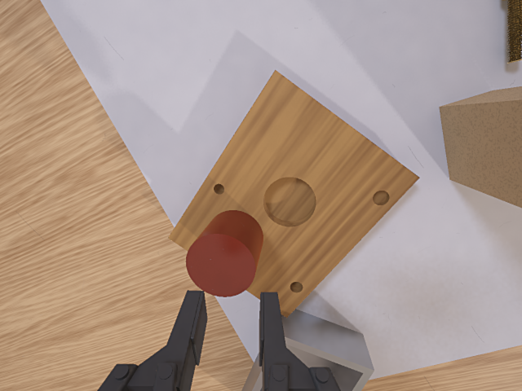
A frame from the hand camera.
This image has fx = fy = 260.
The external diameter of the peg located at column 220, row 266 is 1.7 in.
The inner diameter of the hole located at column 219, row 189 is 0.3 in.
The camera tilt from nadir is 18°.
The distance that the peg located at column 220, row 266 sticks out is 1.7 in.
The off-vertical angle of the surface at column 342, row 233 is 90°.
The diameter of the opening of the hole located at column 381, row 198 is 0.4 in.
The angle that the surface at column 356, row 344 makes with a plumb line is 0°.
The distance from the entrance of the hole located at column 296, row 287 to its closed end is 0.4 in.
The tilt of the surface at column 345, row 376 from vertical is 0°.
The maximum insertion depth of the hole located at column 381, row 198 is 0.2 in.
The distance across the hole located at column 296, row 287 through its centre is 0.4 in.
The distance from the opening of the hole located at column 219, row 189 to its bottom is 0.3 in.
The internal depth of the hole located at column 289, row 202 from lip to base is 0.4 in.
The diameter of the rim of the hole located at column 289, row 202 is 1.5 in.
